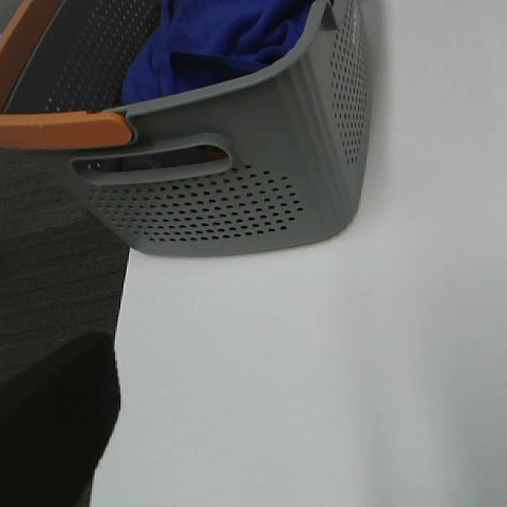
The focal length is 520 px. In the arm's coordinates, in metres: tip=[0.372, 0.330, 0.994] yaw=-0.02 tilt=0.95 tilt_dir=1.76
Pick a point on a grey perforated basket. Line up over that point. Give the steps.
Grey perforated basket: pixel (251, 158)
Going straight down, the gripper lands at: (425, 489)
Offset right in the picture ≈ -0.089 m
Offset up in the picture ≈ 0.195 m
Picture right, in the arm's axes = (cos(yaw), sin(yaw)) = (cos(-0.02), sin(-0.02)) = (1.000, -0.020)
Picture up, in the arm's axes = (-sin(yaw), cos(yaw)) = (0.020, 1.000)
Move = offset right · picture right + offset up · picture up = -0.089 · (1.000, -0.020) + 0.195 · (0.020, 1.000) = (-0.085, 0.197) m
Target = tip + move = (0.372, 0.330) + (-0.085, 0.197) = (0.287, 0.527) m
Length of the move = √((-0.085)² + 0.197²) = 0.215 m
Lined up before moving (within 0.02 m)? 0.215 ≥ 0.02, so no
